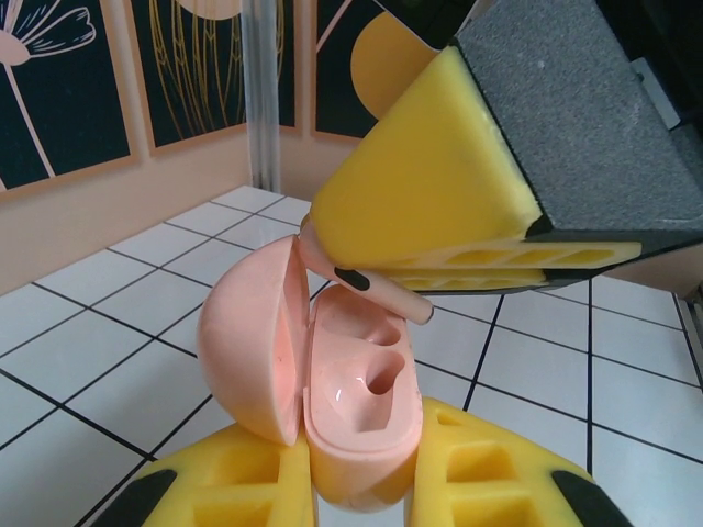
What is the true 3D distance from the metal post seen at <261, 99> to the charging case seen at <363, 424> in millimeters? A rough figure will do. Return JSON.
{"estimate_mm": 780}

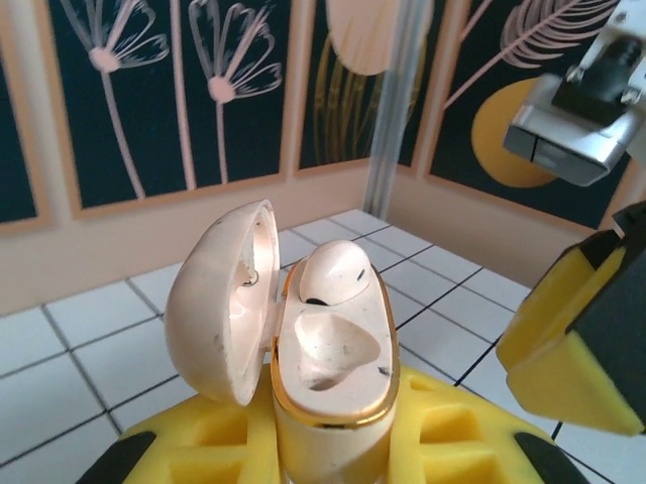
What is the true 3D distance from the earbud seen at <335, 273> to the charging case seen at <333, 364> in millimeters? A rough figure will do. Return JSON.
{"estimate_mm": 20}

